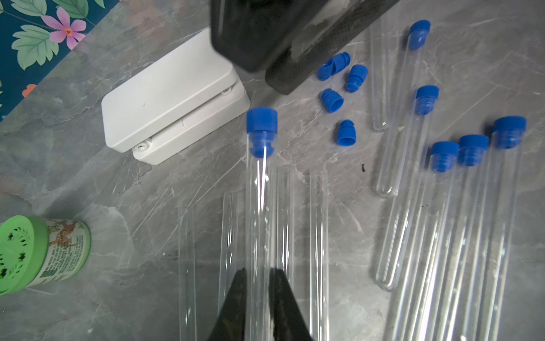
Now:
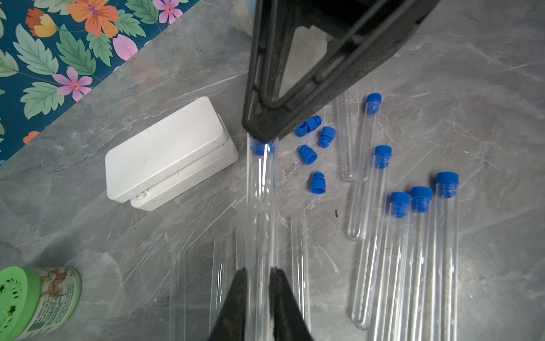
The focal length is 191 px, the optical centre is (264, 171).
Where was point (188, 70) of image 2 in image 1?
[190, 7]
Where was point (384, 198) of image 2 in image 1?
[424, 150]
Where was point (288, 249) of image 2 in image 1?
[305, 206]
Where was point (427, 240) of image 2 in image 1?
[475, 197]
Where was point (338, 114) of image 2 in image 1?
[372, 51]
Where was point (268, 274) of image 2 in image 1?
on the gripper
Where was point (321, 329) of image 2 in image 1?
[339, 288]
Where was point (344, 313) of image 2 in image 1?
[367, 273]
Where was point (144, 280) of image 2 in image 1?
[152, 234]
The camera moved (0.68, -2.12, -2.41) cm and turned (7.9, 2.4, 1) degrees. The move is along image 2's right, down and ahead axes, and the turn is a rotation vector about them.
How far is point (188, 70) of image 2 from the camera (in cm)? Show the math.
Match in image 1: (190, 7)
Lens distortion: small, but non-square pixels can throw off triangulation
Estimated depth ≈ 33.1 cm
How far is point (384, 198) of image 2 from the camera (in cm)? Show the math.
Match in image 1: (424, 150)
Lens distortion: small
Without the rotation = (424, 150) rotated by (-7.9, -2.4, -1) degrees = (410, 174)
Parallax in x = 410 − 384 = 26 px
Pixels from centre = 410 − 264 = 146 px
Depth = (focal length × move right − pixels from centre × move ahead) / parallax = (191 × 0.68 − 146 × (-2.41)) / 26 = (129.88 − (-351.86)) / 26 = 481.74 / 26 = 18.5 cm
